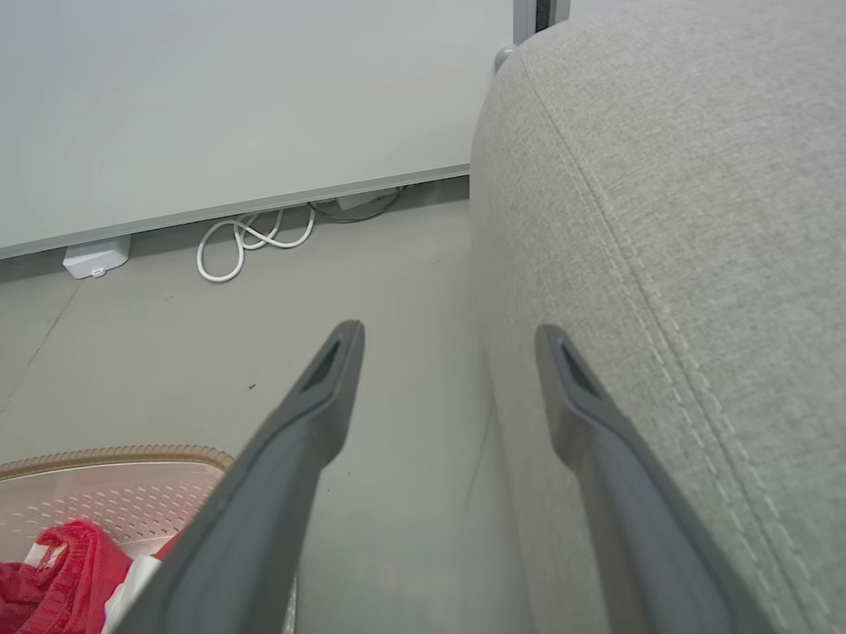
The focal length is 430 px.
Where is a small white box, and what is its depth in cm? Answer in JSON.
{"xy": [96, 259], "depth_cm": 69.9}
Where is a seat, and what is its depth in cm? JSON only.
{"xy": [774, 264], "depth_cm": 12.5}
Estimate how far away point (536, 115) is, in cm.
24.4
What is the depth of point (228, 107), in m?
0.564
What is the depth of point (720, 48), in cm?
20.8
